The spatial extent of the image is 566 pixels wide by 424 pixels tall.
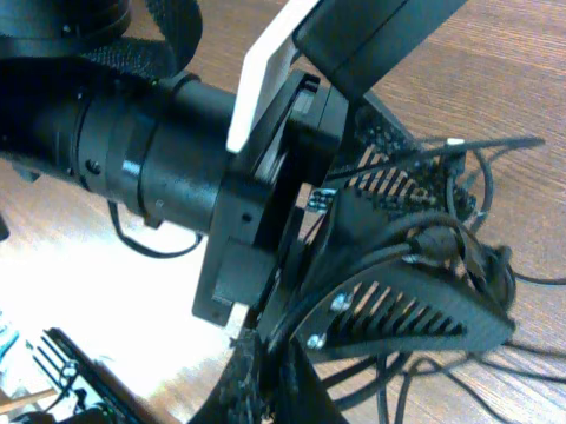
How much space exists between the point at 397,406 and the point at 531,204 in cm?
23.6

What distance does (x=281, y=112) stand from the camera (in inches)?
5.30

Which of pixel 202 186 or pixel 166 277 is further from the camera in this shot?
pixel 166 277

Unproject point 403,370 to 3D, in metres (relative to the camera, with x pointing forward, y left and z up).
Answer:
(0.390, -0.123, -0.161)

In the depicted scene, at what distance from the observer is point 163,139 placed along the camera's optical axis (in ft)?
0.414

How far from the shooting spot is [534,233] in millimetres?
351

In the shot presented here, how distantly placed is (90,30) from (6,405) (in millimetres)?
2052

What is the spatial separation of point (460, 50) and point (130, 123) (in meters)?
0.376

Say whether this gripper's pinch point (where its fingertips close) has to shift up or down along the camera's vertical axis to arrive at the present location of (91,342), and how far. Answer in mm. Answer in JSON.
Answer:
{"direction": "down", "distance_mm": 171}

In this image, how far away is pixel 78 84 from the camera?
127 millimetres

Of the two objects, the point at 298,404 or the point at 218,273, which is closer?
the point at 298,404

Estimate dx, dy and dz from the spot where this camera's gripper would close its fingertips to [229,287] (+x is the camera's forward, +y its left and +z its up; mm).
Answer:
(27, 15, 10)

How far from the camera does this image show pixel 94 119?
0.127 m

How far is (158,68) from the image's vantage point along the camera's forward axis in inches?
5.33

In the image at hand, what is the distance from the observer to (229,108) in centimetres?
13.3

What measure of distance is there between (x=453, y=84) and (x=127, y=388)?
1.914ft

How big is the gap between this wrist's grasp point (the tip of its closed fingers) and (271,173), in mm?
53

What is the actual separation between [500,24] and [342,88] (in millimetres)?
365

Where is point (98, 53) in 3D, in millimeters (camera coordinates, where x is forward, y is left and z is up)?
(130, 64, 55)

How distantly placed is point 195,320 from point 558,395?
398mm

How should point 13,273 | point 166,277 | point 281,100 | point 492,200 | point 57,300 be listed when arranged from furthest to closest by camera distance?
1. point 13,273
2. point 57,300
3. point 166,277
4. point 492,200
5. point 281,100

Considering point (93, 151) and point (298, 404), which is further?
point (93, 151)

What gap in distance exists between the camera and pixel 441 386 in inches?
14.77

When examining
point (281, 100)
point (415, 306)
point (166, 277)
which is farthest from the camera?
point (166, 277)

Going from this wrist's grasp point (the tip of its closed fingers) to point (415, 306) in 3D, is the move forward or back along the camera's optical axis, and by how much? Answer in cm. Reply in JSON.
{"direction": "forward", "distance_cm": 2.4}

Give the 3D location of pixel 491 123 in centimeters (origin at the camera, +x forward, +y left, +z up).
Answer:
(37.4, -20.2, 8.6)

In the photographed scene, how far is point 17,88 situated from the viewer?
0.126 metres
